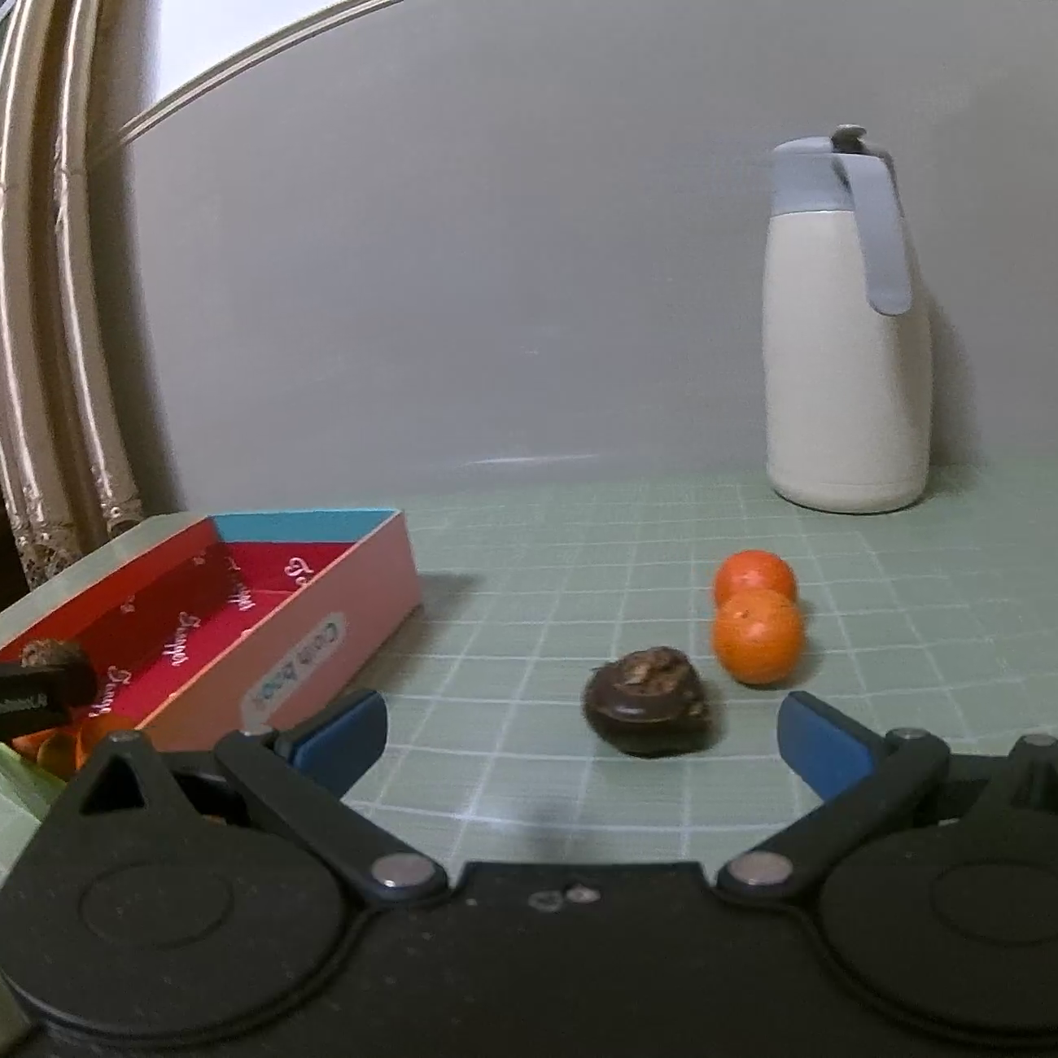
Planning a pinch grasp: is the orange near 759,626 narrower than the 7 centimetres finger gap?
Yes
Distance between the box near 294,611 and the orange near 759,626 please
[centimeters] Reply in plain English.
Straight-line distance, the box near 294,611 to the orange near 759,626: 19.6 centimetres.
